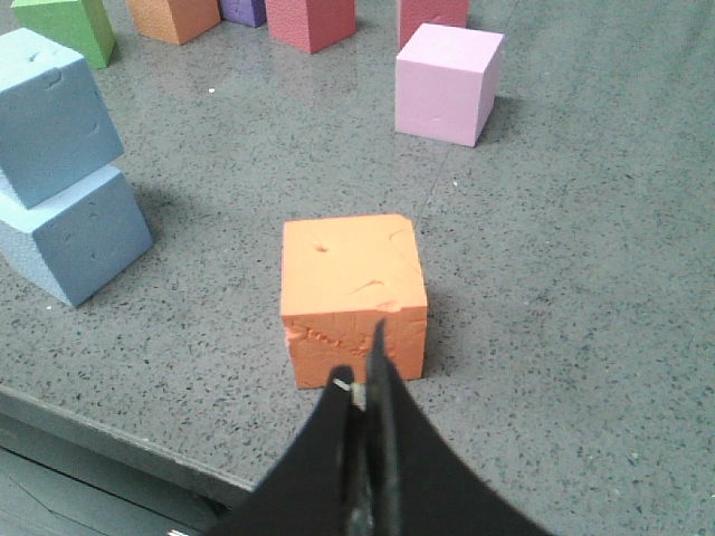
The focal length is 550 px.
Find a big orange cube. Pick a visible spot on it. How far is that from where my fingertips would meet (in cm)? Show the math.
Where the fingertips would meet: at (368, 406), depth ≈ 11.7 cm
Big orange cube: at (351, 268), depth ≈ 24.8 cm
Ahead = object depth - fingertip depth = 24.8 - 11.7 = 13.1 cm
Right of the fingertips ≈ -0.4 cm
Down from the fingertips ≈ -2.6 cm
Distance = √(ahead² + right² + down²) = √(13.1² + (-0.4)² + (-2.6)²) = 13.4 cm
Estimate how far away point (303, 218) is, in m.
0.360
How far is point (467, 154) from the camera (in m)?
0.402
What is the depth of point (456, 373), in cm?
27.6
